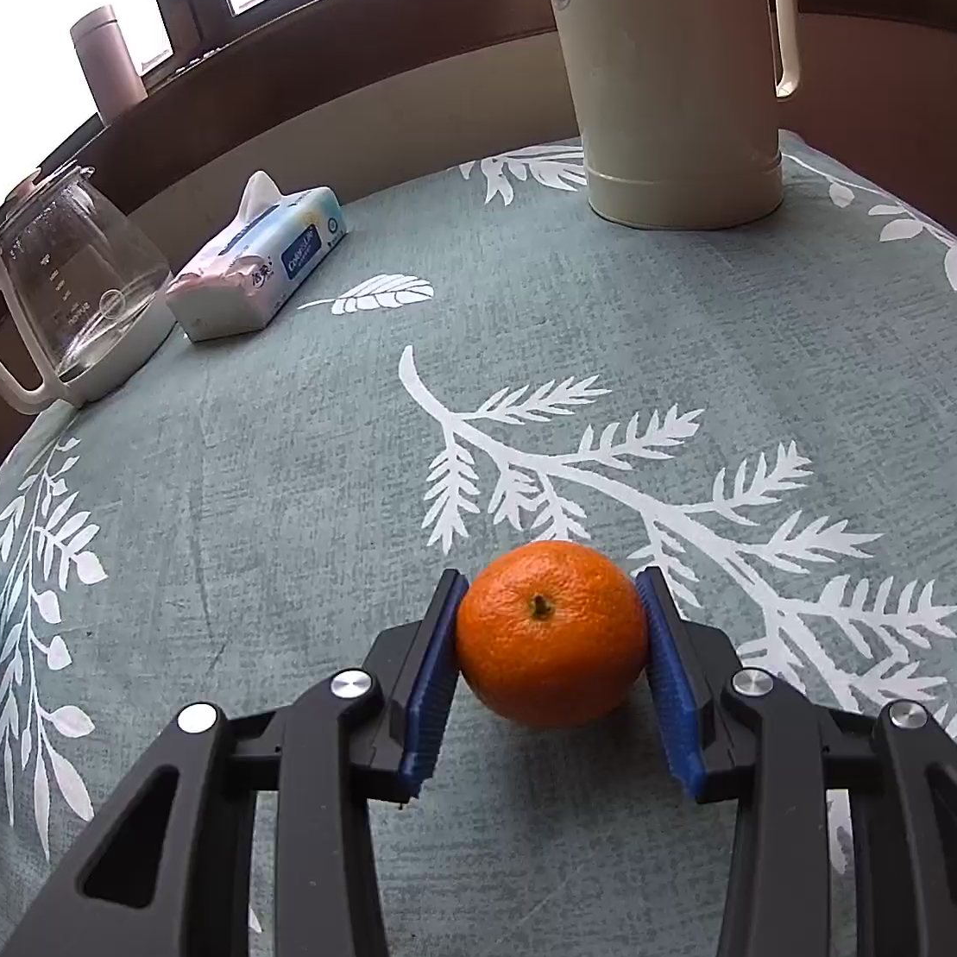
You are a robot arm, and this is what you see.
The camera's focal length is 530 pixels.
With fake shallow focus locked on the nearest part of the scene, which of the orange @ column 549, row 623 or the tissue pack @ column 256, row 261 would look softer?
A) the tissue pack
B) the orange
Answer:
A
Would sliding the orange @ column 549, row 623 rightward in the image start closing the horizontal gap to the tissue pack?
A) no
B) yes
Answer:
A
If you reflected this image in a mirror held along its side edge, would the reflection show the orange @ column 549, row 623 to the left or right of the tissue pack?
A) right
B) left
Answer:
B
If the lens is focused on the tissue pack, should I tell the photographer to turn the focus farther or nearer to sharpen the orange @ column 549, row 623?
A) nearer
B) farther
Answer:
A
